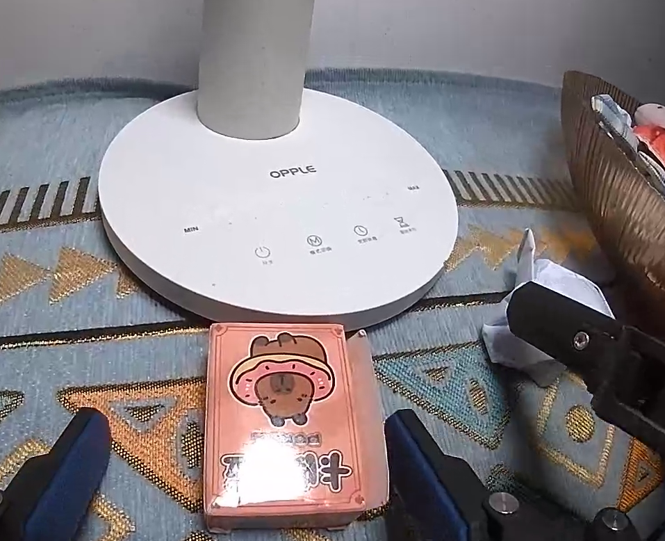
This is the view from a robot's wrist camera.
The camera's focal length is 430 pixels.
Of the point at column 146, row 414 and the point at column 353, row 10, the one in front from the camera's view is the point at column 146, row 414.
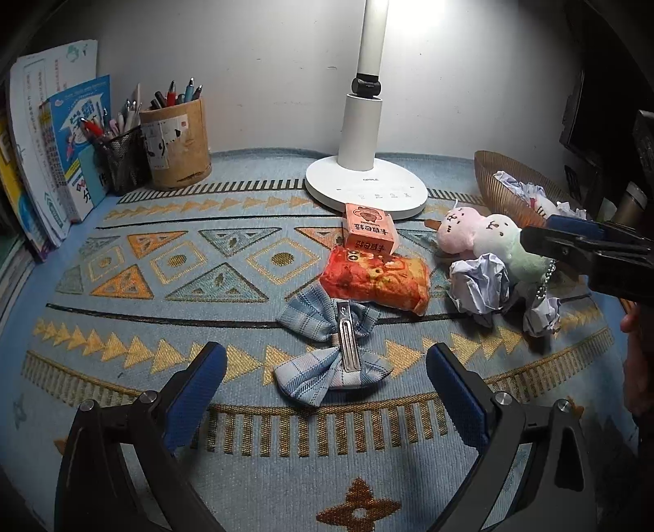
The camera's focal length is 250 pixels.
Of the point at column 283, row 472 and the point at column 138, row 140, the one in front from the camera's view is the point at column 283, row 472.
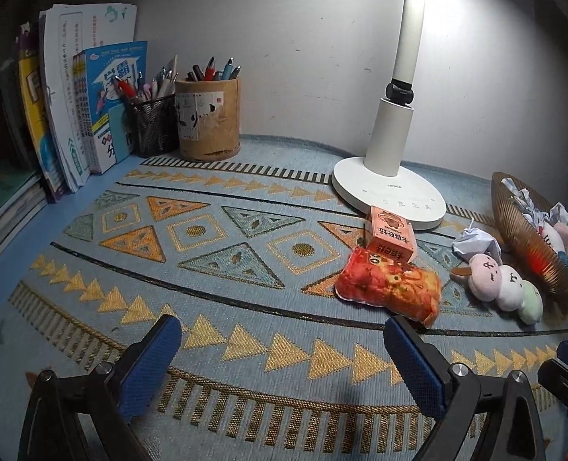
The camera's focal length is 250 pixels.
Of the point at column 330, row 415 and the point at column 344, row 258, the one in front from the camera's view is the point at column 330, row 415.
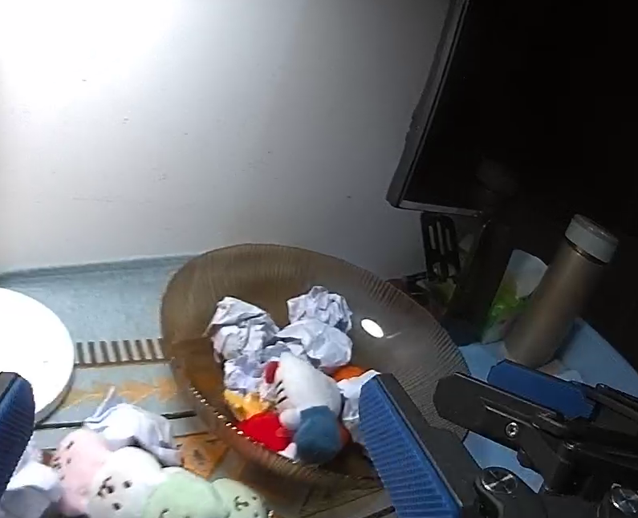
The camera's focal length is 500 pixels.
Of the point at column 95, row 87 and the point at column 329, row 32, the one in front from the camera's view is the point at column 95, row 87.
